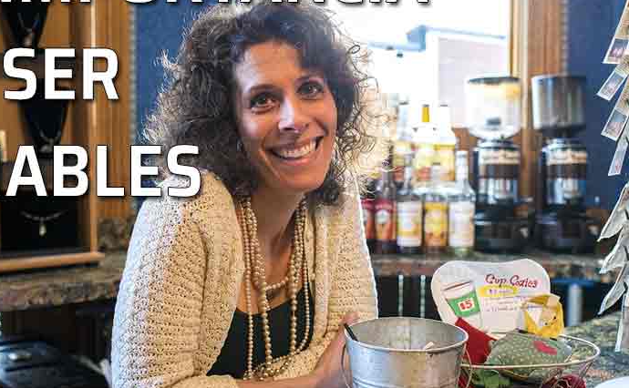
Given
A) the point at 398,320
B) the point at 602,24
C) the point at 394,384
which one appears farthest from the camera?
the point at 602,24

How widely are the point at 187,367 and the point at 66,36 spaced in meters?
1.65

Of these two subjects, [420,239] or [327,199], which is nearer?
[327,199]

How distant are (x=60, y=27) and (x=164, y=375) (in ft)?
5.54

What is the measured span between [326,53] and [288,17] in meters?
0.09

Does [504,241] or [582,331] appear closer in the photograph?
[582,331]

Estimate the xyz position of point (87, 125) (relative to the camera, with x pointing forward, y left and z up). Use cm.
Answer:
(236, 68, 21)

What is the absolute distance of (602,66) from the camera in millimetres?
2949

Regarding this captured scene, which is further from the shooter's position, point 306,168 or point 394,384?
point 306,168

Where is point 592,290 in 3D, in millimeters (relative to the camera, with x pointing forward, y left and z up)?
(2822, -998, -345)

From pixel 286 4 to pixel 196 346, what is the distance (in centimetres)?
59

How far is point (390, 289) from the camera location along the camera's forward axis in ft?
9.70

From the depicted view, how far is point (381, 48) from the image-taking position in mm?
3049

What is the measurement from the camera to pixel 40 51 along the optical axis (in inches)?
92.6

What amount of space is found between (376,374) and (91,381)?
1508 millimetres

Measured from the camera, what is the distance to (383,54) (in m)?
3.01

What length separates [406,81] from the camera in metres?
2.98

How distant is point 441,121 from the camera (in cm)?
285

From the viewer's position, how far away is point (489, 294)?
1.13 metres

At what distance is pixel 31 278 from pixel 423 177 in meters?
1.32

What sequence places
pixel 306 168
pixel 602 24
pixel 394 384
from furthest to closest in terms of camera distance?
pixel 602 24
pixel 306 168
pixel 394 384

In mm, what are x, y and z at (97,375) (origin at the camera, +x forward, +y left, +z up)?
(2158, 591, -496)

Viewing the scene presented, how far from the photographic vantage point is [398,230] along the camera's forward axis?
2.66 metres
